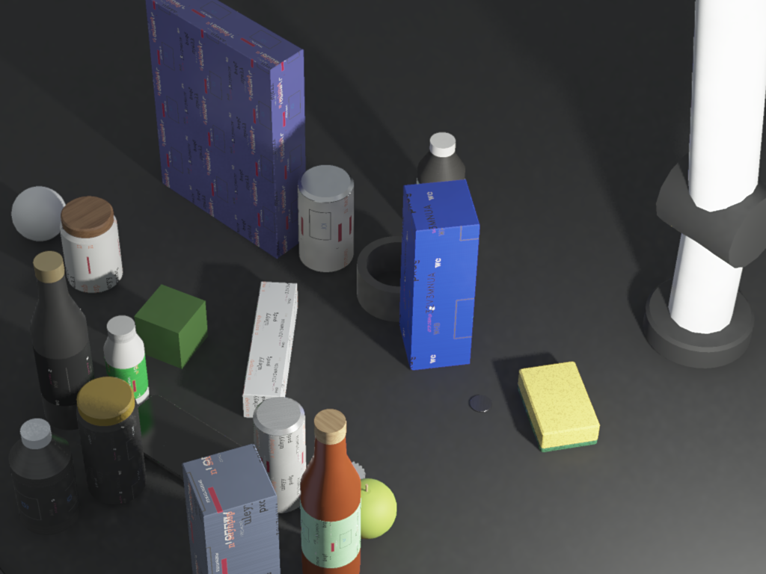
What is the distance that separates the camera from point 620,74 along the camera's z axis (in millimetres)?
2472

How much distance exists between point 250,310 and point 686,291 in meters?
0.511

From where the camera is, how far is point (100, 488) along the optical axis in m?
1.901

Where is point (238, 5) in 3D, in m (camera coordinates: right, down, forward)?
(-0.207, -0.403, 2.572)

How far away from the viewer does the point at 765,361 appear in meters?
2.089

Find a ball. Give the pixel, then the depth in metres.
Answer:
(37, 213), 2.168 metres

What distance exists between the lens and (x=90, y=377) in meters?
1.969

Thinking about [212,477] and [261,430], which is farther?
[261,430]

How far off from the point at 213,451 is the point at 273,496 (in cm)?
28.8

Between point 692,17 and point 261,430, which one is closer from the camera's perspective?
point 261,430

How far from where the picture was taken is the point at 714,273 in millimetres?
2005

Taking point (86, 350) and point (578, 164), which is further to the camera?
point (578, 164)

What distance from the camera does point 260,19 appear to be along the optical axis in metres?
2.549

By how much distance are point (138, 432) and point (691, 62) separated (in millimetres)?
1032

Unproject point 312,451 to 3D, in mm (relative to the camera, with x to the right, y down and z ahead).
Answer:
(-78, 181, 1982)

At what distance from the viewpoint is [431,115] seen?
2402mm

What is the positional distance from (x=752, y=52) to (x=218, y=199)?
2.423 ft

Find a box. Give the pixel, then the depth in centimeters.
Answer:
[437, 273], 196.7 centimeters

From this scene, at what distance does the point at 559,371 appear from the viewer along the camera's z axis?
2.030 metres
